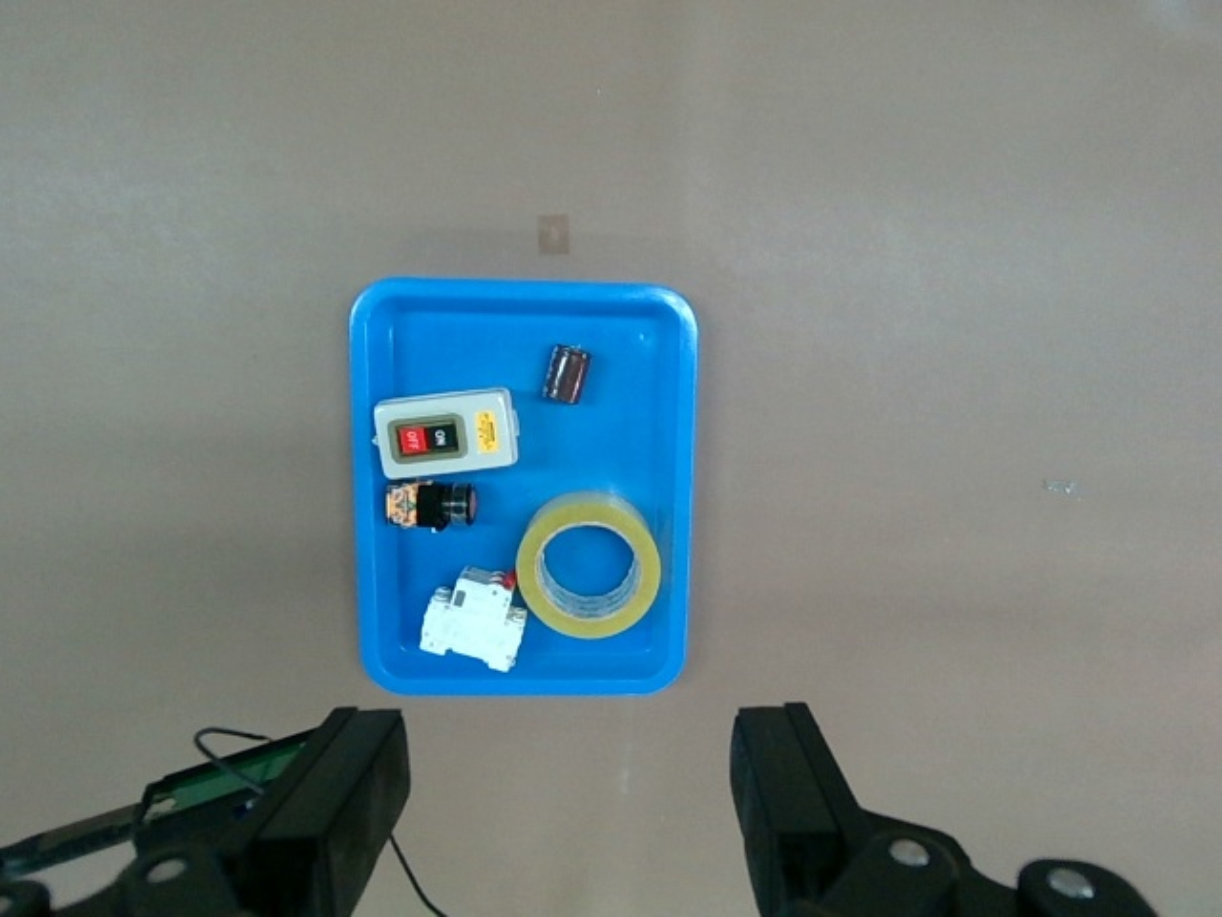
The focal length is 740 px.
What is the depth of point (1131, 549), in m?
0.645
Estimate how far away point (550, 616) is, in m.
0.579
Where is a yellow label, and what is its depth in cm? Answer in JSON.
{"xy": [485, 421], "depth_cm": 54.6}
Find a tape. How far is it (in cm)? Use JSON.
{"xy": [569, 612], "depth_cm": 58.5}
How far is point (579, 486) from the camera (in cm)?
60.9
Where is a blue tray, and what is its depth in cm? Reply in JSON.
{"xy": [426, 335], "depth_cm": 58.1}
